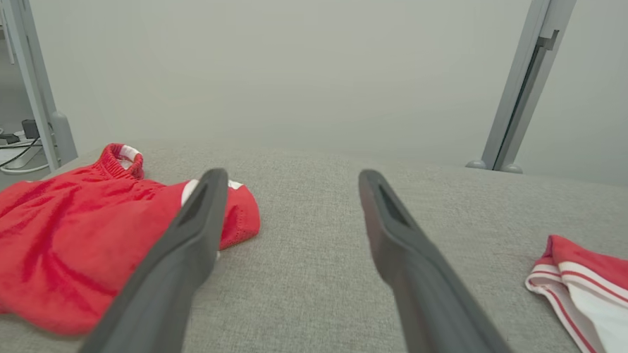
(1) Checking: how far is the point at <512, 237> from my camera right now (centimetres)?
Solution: 29.9 cm
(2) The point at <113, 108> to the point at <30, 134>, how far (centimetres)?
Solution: 62.7 cm
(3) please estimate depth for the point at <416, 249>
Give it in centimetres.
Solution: 7.6 cm
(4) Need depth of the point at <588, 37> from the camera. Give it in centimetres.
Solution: 57.9 cm
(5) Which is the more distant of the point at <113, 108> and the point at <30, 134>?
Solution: the point at <30, 134>
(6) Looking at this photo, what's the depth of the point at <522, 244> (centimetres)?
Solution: 29.1 cm
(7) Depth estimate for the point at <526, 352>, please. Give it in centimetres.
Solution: 20.7 cm
